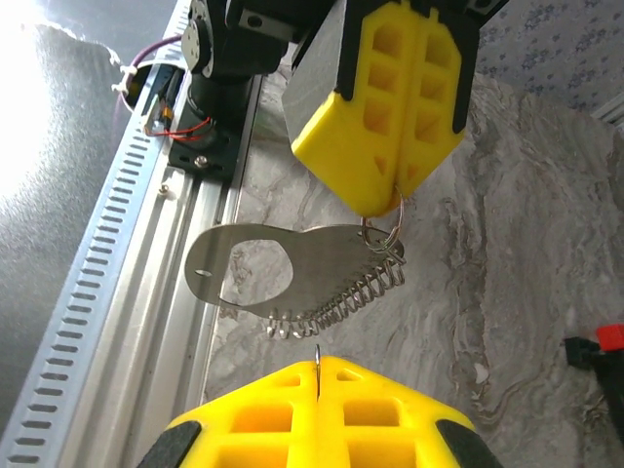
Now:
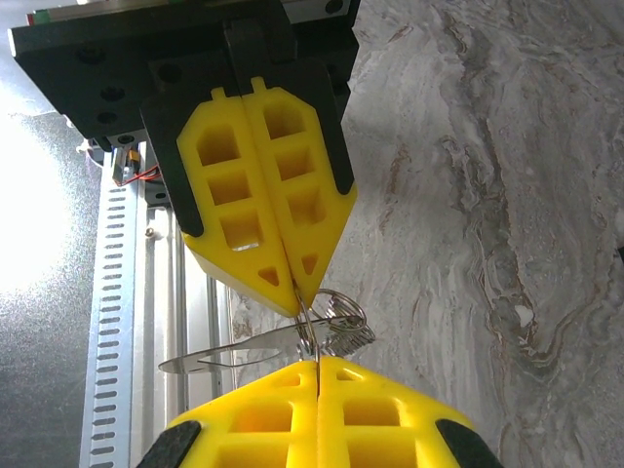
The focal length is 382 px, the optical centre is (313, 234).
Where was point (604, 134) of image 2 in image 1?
[571, 241]
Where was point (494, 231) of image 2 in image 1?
[471, 292]
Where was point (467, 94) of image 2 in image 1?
[473, 169]
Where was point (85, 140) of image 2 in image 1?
[123, 81]
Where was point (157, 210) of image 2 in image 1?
[176, 171]
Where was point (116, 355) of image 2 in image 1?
[93, 297]
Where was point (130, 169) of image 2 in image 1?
[160, 124]
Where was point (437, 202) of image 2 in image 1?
[430, 251]
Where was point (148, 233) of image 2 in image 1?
[162, 189]
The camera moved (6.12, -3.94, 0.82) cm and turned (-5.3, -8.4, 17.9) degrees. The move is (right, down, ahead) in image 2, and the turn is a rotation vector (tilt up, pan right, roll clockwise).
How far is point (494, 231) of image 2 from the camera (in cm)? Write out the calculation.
Match in image 1: (471, 292)
Lens distortion: small
Without the rotation = (471, 292) rotated by (5.3, 8.4, -17.9) degrees = (545, 196)
Shift in x = 545 - 494 = 51 px
Pixels from centre = 545 - 313 = 232 px
Depth = (focal length × move right - pixels from centre × move ahead) / shift = (382 × 6.12 - 232 × 0.82) / 51 = (2337.84 - 190.24) / 51 = 2147.6 / 51 = 42.1 cm
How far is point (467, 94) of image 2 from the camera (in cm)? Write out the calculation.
Match in image 1: (473, 169)
Lens distortion: small
Without the rotation = (473, 169) rotated by (5.3, 8.4, -17.9) degrees = (511, 66)
Shift in x = 511 - 467 = 44 px
Pixels from centre = 511 - 313 = 198 px
Depth = (focal length × move right - pixels from centre × move ahead) / shift = (382 × 6.12 - 198 × 0.82) / 44 = (2337.84 - 162.36) / 44 = 2175.48 / 44 = 49.4 cm
